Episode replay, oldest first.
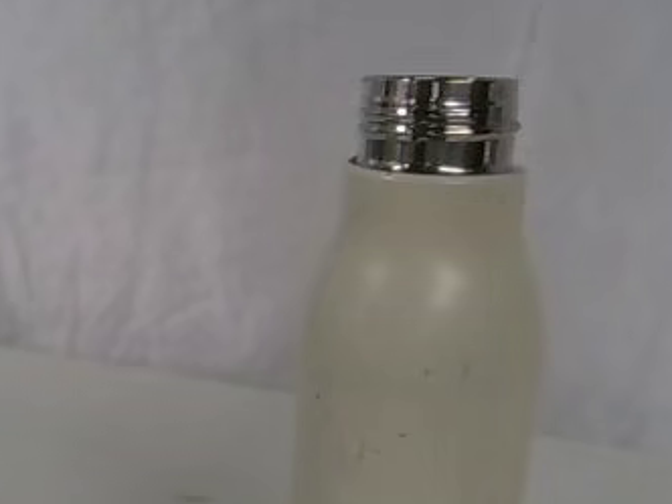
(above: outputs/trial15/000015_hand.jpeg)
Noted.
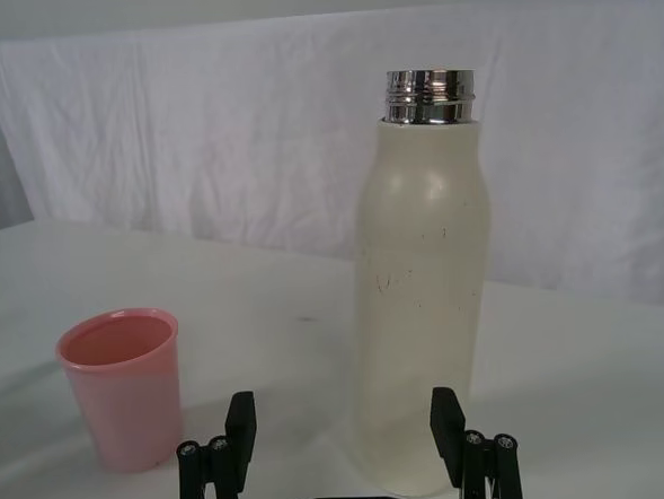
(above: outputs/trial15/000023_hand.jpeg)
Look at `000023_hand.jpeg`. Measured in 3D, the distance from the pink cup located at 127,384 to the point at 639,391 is 362 millimeters.
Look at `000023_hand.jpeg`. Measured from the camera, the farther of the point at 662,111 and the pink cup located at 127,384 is the point at 662,111.
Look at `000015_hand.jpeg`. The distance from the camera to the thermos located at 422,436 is 208 millimeters.
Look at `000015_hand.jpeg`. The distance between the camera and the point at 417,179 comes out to 205 millimeters.
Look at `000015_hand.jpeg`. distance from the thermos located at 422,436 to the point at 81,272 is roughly 524 millimeters
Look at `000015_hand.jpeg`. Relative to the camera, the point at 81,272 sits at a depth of 671 millimeters.
